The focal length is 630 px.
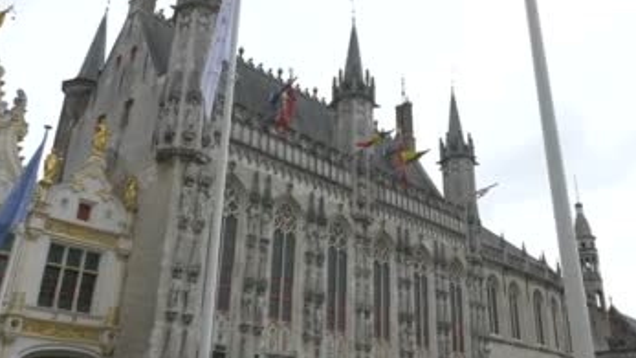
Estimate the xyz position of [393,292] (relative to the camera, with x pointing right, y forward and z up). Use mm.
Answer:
(4269, 35023, -6395)

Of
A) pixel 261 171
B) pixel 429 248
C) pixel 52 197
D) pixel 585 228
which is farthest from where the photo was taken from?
pixel 585 228

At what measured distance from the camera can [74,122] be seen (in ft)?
118

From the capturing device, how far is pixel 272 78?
129 feet

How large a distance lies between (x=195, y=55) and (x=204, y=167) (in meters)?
5.40

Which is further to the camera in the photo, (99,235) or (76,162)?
(76,162)

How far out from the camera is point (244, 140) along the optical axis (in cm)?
3075

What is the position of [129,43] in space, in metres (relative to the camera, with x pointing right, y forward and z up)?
(-9.84, 34.15, 7.14)

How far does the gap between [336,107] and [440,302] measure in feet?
44.5

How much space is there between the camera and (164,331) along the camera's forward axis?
81.3 feet

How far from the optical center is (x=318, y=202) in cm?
3277

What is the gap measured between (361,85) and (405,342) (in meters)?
15.6

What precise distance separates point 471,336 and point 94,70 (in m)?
27.3

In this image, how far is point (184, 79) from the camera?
2885 cm

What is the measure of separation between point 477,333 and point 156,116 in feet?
77.1

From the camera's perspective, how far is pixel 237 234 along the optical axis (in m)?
29.1

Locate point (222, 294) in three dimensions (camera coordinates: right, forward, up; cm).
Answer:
(-405, 2759, -499)

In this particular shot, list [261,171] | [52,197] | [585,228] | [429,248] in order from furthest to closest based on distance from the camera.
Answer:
[585,228]
[429,248]
[261,171]
[52,197]

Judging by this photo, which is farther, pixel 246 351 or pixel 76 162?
pixel 76 162

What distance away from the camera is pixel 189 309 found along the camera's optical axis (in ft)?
83.9

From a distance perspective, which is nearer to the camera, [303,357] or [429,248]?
[303,357]

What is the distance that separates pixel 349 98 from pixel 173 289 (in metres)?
17.7

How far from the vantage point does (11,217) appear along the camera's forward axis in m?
20.3
